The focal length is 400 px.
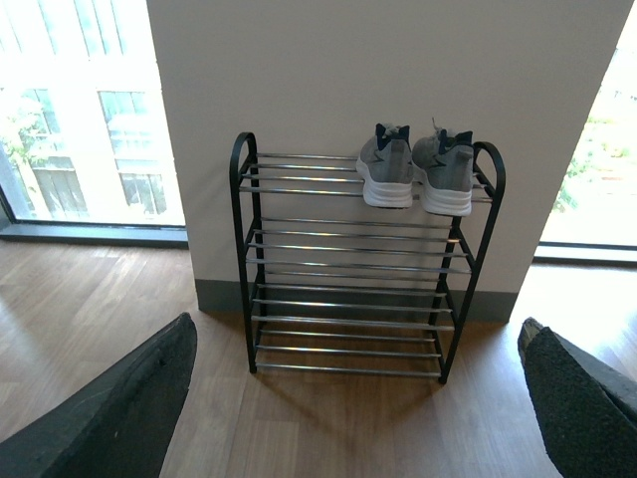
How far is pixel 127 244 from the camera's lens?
4.612 ft

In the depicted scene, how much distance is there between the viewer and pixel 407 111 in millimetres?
792

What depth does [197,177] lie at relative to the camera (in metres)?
0.90

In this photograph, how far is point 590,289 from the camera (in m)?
1.19

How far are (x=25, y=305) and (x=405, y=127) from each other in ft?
3.75

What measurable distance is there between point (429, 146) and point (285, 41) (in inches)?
13.09

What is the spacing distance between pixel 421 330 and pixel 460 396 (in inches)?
8.16

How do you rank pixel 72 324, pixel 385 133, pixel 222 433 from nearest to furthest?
pixel 385 133
pixel 222 433
pixel 72 324

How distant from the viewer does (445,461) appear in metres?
0.76

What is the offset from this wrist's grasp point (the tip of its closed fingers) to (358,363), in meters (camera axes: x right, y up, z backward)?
(0.090, -0.265, -0.846)

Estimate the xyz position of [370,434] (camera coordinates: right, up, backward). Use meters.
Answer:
(0.109, -0.389, -0.807)

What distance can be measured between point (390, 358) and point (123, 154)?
113.9cm

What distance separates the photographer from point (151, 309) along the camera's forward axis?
109.9 centimetres

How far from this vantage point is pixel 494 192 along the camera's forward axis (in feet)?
2.13

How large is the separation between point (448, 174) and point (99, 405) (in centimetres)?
62.2

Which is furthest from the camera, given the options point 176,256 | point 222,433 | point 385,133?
point 176,256

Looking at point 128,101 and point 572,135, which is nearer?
point 572,135

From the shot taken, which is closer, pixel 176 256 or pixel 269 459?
pixel 269 459

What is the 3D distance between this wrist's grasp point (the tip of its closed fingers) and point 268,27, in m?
0.74

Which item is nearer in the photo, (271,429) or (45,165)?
(271,429)

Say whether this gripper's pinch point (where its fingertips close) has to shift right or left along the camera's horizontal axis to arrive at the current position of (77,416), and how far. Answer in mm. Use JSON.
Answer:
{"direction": "left", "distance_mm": 49}

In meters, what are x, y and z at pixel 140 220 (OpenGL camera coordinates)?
(-0.680, 0.090, -1.525)

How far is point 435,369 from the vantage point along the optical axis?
93.2 cm

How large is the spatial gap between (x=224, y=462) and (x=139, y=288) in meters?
0.62

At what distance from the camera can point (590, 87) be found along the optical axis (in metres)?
0.76

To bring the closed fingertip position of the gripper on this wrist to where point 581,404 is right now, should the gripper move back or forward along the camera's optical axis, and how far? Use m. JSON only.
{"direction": "back", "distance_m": 0.024}

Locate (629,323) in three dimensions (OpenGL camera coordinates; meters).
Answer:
(0.841, -0.213, -1.059)
